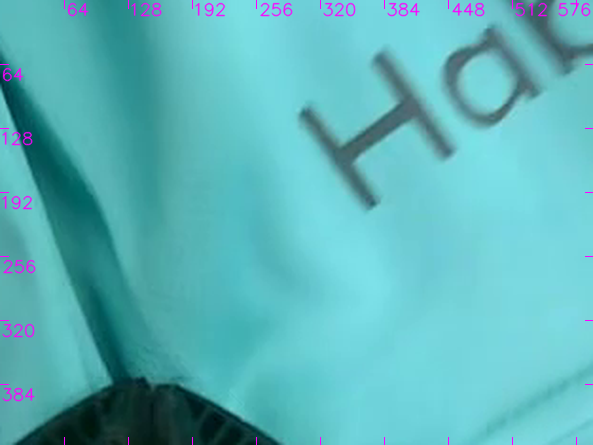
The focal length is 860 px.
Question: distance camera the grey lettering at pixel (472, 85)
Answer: 126 mm or so.

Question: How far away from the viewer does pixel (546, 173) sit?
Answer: Around 127 mm.

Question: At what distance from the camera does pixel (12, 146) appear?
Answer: The depth is 115 mm.

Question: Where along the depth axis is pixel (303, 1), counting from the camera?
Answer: 121 mm, roughly.

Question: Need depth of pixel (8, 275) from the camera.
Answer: 116 mm, roughly.

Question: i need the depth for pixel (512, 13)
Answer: That's 127 mm.

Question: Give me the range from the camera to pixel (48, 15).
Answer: Roughly 118 mm from the viewpoint.

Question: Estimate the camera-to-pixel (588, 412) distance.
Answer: It's roughly 125 mm from the lens.

